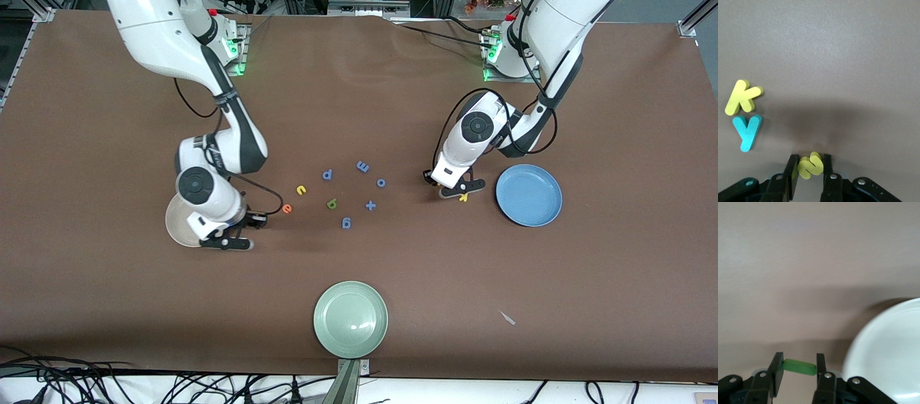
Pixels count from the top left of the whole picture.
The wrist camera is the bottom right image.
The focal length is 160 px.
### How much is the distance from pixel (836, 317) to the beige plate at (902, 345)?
Around 9.4 centimetres.

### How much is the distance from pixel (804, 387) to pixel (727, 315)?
Around 14.0 centimetres.

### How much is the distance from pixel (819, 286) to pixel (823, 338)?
Around 6.6 centimetres.

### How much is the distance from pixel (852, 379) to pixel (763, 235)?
Around 17.4 centimetres.

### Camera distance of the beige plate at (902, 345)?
21.4 centimetres from the camera.

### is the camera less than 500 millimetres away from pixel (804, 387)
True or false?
True.

